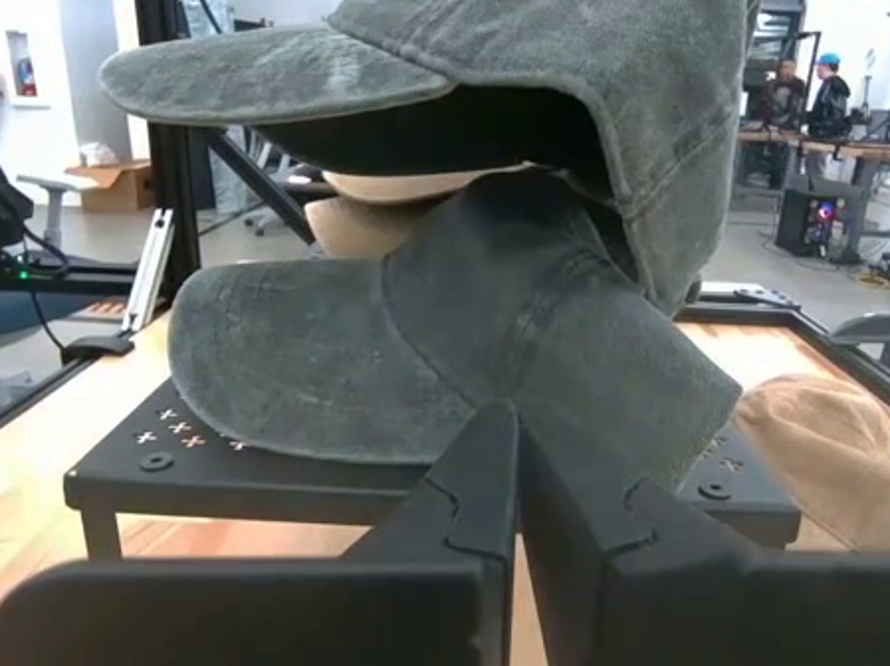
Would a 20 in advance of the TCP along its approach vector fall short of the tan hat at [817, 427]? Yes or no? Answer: No
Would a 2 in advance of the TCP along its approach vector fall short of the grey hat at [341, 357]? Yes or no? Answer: Yes
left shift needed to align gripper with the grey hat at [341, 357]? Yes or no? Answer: Yes
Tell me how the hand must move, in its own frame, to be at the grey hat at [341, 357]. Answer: 1.9 in to the left / 1.3 in down / 3.9 in forward
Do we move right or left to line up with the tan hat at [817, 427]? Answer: Right
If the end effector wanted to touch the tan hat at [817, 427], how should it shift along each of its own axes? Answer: 8.3 in to the right / 5.8 in down / 9.8 in forward
